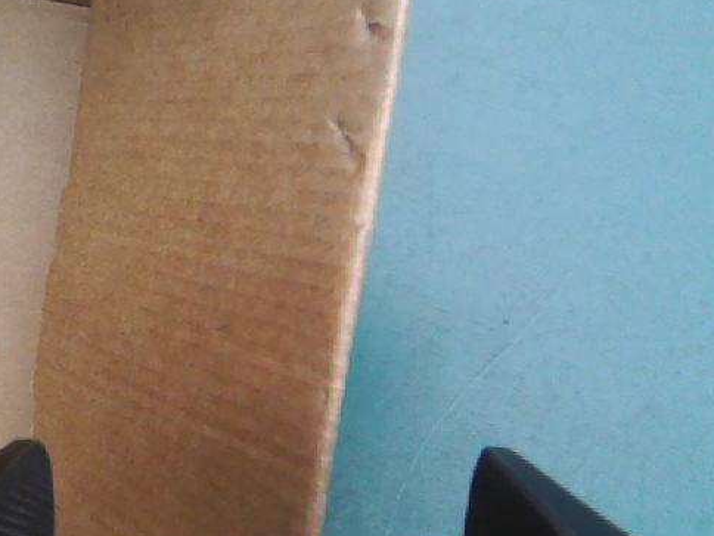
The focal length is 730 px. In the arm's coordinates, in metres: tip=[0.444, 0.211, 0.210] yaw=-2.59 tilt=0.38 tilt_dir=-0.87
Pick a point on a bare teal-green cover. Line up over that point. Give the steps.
Bare teal-green cover: at (549, 205)
Where the gripper would land: (274, 407)
Gap right in the picture ≈ 0.085 m
Gap up in the picture ≈ 0.066 m
Picture right, in the arm's axes = (cos(yaw), sin(yaw)) = (cos(-2.59), sin(-2.59)) = (-0.852, -0.524)
Picture up, in the arm's axes = (-sin(yaw), cos(yaw)) = (0.524, -0.852)
Move = gap right × picture right + gap up × picture up = 0.085 × (-0.852, -0.524) + 0.066 × (0.524, -0.852) = (-0.038, -0.101) m
Goal = tip + move = (0.444, 0.211) + (-0.038, -0.101) = (0.406, 0.110) m
Distance to move = √((-0.038)² + (-0.101)²) = 0.108 m
Lined up to begin with (within 0.02 m)? 0.108 ≥ 0.02, so no
